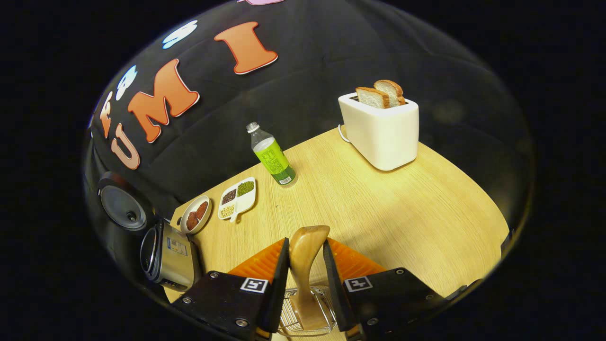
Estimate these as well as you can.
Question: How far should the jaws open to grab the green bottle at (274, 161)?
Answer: 6.0 cm

